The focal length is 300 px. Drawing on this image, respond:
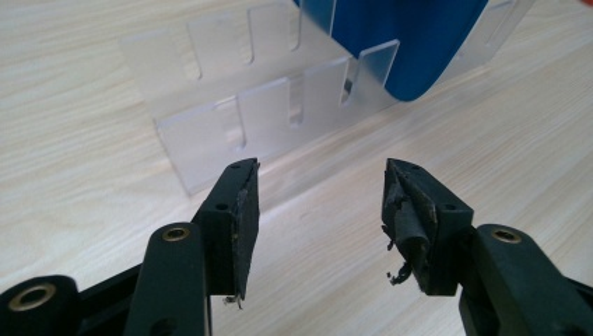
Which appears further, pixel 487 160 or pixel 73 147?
pixel 487 160

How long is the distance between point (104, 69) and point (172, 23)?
0.081 meters

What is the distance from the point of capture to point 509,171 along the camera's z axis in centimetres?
22.1

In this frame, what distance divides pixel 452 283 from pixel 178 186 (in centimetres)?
16.4

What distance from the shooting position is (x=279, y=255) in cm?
17.4

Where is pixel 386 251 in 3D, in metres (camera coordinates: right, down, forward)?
(0.054, 0.049, 0.180)

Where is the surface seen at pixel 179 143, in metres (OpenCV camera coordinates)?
(-0.056, -0.012, 0.146)

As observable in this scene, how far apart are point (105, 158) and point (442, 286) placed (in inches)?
8.14

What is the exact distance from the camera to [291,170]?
0.677 ft

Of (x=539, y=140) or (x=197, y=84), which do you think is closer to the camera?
(x=197, y=84)

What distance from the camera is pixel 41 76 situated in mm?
234

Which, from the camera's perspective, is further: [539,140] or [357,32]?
[539,140]

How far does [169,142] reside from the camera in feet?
0.466

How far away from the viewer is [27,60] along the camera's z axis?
0.792 ft

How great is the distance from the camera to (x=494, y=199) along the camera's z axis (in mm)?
207

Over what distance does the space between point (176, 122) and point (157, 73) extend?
0.070 metres

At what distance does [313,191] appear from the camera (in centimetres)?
19.9
